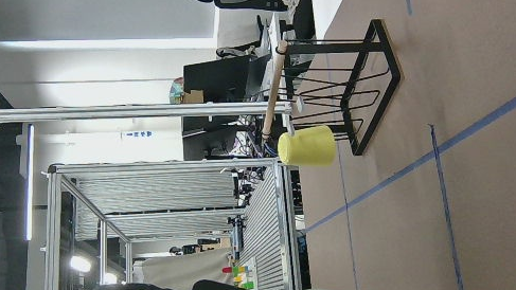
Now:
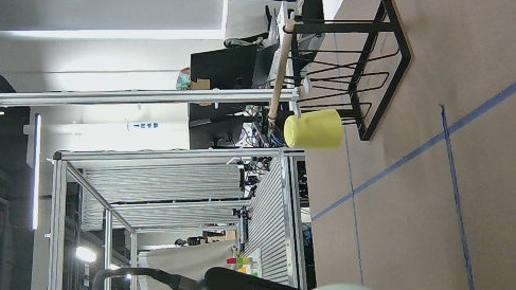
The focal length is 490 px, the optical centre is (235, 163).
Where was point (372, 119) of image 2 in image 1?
[364, 135]
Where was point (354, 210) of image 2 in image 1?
[348, 222]
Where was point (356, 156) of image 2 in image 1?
[349, 170]
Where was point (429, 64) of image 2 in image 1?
[418, 84]
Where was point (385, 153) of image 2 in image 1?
[377, 169]
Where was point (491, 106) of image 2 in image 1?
[478, 128]
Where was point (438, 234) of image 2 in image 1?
[430, 249]
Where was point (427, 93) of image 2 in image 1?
[417, 112]
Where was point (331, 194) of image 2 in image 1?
[325, 206]
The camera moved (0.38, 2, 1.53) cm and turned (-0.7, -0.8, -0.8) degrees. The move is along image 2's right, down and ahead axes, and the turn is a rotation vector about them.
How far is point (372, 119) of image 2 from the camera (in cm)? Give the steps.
Same point in image 1: (364, 135)
Lens distortion: small
Corrected for the turn = (364, 135) rotated by (0.7, 0.8, 0.8) degrees = (372, 131)
Parallax in y = 131 - 119 = 12 px
Pixels from centre = 131 - 163 = -32 px
Depth = (focal length * move down - pixels from centre * move ahead) / parallax = (490 * 2 - (-32) * 1.53) / 12 = (980 - (-48.96)) / 12 = 1028.96 / 12 = 85.7 cm
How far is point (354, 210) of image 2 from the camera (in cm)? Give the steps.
Same point in image 1: (348, 222)
Lens distortion: small
Corrected for the turn = (348, 222) rotated by (0.7, 0.8, 0.8) degrees = (354, 218)
Parallax in y = 218 - 210 = 8 px, too small to triangulate
Depth ≈ 101.2 cm
